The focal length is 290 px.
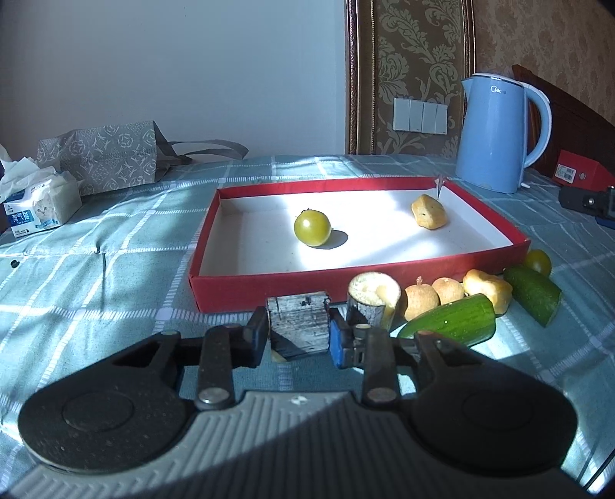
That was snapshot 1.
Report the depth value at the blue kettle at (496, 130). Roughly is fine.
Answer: 419 millimeters
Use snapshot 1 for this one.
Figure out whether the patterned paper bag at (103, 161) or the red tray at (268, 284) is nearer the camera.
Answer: the red tray
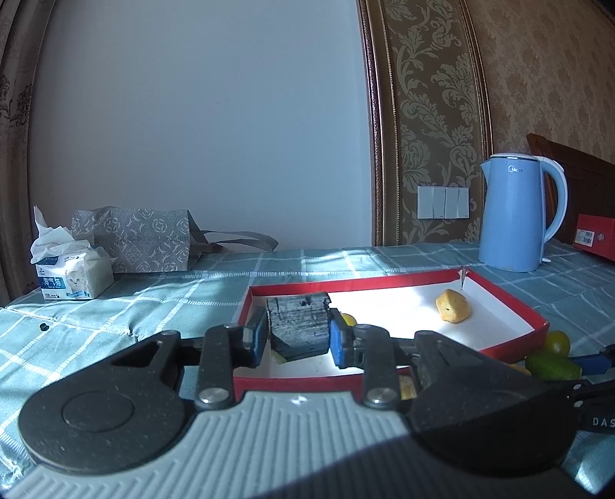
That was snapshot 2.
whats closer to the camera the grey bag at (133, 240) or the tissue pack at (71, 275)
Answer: the tissue pack
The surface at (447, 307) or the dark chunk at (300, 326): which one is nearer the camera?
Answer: the dark chunk at (300, 326)
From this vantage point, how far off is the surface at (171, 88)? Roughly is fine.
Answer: 714 millimeters
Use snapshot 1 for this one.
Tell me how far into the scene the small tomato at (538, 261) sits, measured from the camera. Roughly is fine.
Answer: 203 millimeters
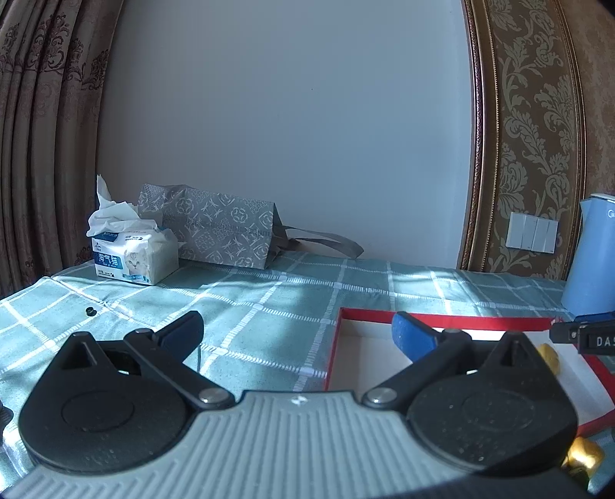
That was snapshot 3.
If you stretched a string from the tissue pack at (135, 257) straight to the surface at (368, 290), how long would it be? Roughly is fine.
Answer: 364 millimeters
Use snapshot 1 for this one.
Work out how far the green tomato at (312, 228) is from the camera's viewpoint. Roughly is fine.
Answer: 262 millimeters
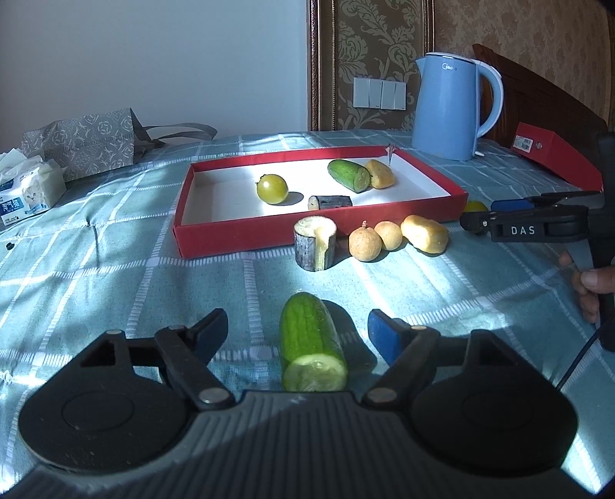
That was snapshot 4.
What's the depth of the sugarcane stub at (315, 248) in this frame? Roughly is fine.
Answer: 222 millimeters
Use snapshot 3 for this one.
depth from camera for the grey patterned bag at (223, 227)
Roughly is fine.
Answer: 503 millimeters
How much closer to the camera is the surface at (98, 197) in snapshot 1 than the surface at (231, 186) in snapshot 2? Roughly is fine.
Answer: 330 millimeters
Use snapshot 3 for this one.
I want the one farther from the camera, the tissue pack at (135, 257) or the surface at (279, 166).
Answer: the surface at (279, 166)
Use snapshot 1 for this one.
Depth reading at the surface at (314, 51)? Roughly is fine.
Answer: 619 millimeters
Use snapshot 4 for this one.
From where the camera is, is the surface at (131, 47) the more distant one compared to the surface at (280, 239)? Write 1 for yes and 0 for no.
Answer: 1
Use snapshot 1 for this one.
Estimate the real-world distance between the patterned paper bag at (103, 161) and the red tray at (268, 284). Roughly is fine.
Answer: 463 millimeters
